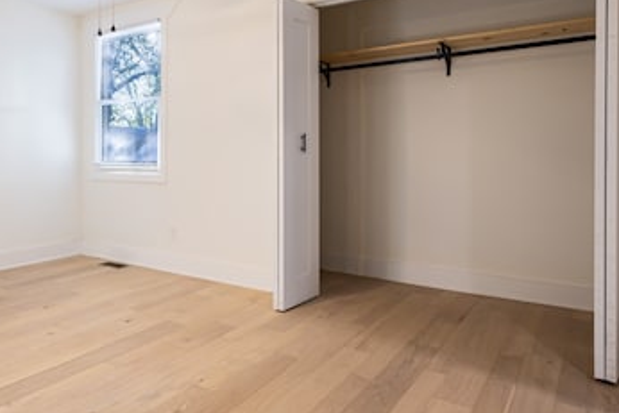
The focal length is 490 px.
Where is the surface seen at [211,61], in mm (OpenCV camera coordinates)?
(-847, -1251, 4048)

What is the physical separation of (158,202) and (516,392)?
10.4 ft

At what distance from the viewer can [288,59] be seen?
3313 mm

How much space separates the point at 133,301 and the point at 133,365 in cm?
109

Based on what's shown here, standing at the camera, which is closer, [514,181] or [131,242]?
[514,181]

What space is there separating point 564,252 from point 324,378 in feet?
6.95

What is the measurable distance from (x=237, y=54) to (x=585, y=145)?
101 inches

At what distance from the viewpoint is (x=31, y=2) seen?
14.0 feet

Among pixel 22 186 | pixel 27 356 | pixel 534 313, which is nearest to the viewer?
pixel 27 356

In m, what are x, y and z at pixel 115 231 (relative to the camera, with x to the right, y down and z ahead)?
(-1.97, 0.25, 4.81)

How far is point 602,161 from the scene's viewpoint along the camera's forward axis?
247 centimetres

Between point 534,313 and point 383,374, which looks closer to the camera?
point 383,374

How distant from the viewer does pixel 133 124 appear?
471cm

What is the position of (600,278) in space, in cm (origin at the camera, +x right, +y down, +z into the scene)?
(129, 30, 256)

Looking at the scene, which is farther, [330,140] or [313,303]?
[330,140]

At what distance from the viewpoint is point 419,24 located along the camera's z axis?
4012 millimetres

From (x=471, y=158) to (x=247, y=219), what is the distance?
177 centimetres

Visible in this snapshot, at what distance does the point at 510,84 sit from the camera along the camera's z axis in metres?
3.75

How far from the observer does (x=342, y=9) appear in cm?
431

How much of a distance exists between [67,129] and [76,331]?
2752 mm

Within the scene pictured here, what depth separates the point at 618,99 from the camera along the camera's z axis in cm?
241

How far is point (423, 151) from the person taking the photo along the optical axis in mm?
4099

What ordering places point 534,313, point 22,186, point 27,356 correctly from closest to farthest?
point 27,356 < point 534,313 < point 22,186
